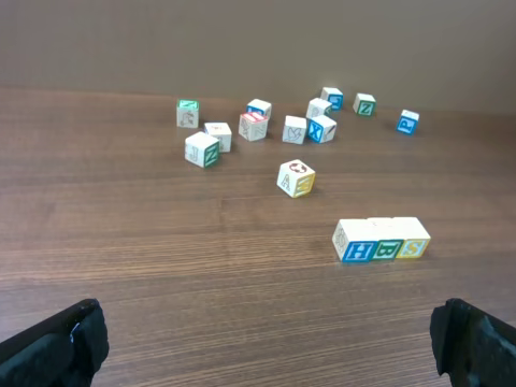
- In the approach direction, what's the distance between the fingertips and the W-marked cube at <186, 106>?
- 423 mm
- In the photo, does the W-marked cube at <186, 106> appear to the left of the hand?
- Yes
